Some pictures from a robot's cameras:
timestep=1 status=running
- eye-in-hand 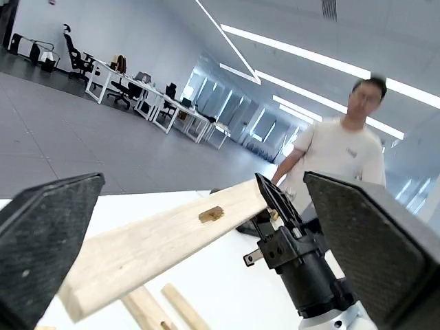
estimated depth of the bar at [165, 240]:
14.9 cm
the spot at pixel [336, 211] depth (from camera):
7.2 cm
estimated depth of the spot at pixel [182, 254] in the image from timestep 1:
14.8 cm
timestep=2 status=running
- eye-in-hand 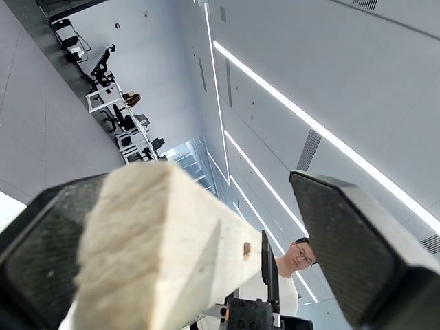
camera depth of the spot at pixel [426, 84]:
133.9 cm
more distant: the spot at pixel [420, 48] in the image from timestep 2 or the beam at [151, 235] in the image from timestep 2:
the spot at pixel [420, 48] in the image from timestep 2
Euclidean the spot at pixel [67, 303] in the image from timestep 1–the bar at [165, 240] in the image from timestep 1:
6.1 cm
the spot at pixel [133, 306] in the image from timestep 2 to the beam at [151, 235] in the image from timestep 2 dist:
2.2 cm
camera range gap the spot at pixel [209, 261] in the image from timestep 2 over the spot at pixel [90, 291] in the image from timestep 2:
3.0 cm
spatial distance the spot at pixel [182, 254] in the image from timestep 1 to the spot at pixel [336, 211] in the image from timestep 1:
11.1 cm
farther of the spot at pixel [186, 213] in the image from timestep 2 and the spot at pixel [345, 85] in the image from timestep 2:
the spot at pixel [345, 85] in the image from timestep 2
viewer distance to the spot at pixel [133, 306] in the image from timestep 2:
6.5 cm
